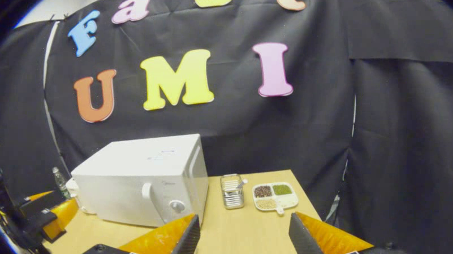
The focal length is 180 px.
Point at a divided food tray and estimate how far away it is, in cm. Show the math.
Position in the image: (275, 196)
Endpoints: (253, 200), (297, 196)
Span in the image = sqrt((297 - 253)^2 + (200 - 196)^2) = 44 px
Actual span ≈ 16.6 cm
Depth = focal length * actual span / span in the image = 180 * 16.6 / 44 = 67.9 cm
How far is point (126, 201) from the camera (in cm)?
45.3
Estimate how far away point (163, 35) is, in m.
0.691
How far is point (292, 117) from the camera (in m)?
0.860
